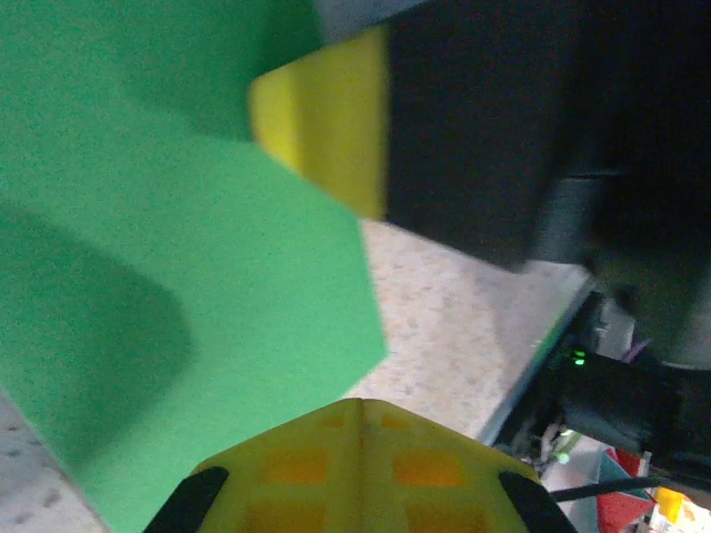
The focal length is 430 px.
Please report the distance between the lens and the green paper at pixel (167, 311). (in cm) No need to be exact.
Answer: 9 centimeters
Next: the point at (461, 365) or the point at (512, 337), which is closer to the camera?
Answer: The point at (461, 365)
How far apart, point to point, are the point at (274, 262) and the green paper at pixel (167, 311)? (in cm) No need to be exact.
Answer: 3 centimeters
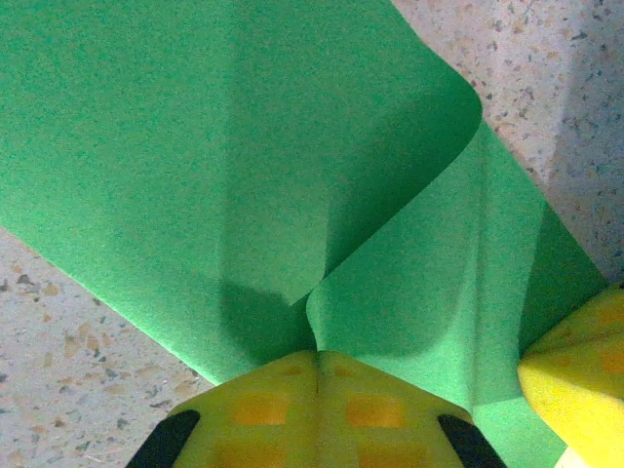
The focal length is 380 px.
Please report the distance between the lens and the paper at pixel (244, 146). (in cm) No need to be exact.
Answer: 9 centimeters
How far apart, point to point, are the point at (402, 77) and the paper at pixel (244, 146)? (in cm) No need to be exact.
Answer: 4 centimeters
